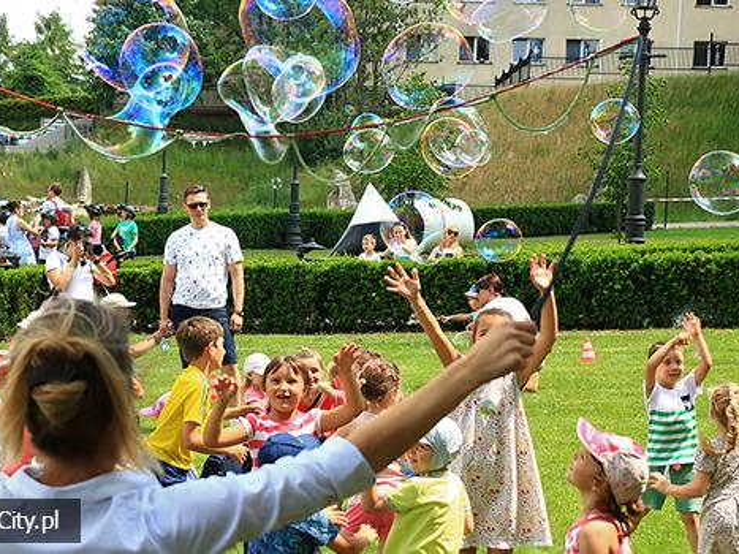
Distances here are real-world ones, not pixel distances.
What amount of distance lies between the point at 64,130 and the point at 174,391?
1752 inches

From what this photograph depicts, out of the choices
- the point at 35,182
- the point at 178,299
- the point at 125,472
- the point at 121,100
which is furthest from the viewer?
the point at 121,100

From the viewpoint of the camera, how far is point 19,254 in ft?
63.2

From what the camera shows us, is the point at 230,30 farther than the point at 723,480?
Yes

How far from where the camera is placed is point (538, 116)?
146ft

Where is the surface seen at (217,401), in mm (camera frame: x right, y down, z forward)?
(-653, 534, 5319)

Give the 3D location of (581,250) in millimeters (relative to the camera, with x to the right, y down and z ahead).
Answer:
(2693, -332, 15902)

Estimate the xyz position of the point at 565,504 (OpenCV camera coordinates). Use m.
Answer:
(1.19, 1.38, 7.58)

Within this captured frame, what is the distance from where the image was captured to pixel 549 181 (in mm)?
41913

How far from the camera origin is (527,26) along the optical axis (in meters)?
10.00

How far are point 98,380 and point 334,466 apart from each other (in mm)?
419

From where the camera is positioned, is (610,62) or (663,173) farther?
(610,62)

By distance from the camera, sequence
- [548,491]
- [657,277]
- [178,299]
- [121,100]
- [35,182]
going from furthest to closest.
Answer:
[121,100] > [35,182] > [657,277] > [178,299] > [548,491]

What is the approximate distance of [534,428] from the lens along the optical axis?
9.73 m

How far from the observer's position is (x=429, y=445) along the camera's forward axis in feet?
16.0

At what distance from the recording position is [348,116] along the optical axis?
42.0 metres

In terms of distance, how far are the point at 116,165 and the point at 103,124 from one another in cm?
210

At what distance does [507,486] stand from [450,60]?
4134cm

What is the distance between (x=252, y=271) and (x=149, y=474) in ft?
43.8

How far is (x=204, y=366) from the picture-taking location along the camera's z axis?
624 cm

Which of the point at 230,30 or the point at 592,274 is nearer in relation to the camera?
the point at 592,274

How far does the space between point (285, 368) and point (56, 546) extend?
384cm

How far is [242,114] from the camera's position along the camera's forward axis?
1157 cm
